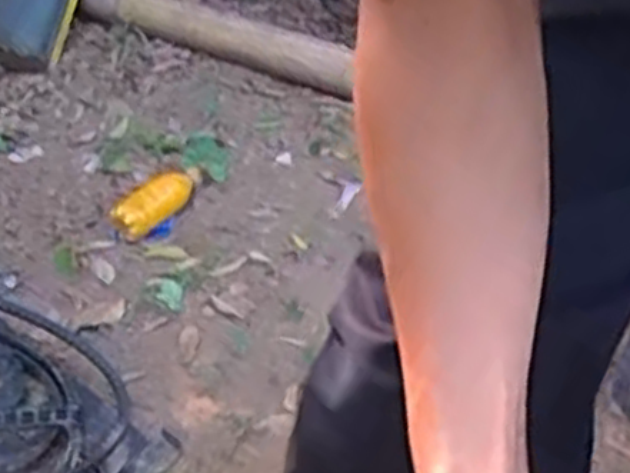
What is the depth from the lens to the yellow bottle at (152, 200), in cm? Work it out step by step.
Opposite edges: (115, 229), (194, 175)
Actual span parallel to the image plane ≈ 14.4 cm
Span in pixels = sqrt((194 - 115)^2 + (229 - 175)^2) = 96 px
Focal length ≈ 1020 px
Depth = focal length * actual span / span in pixels = 1020 * 14.4 / 96 = 153.0 cm
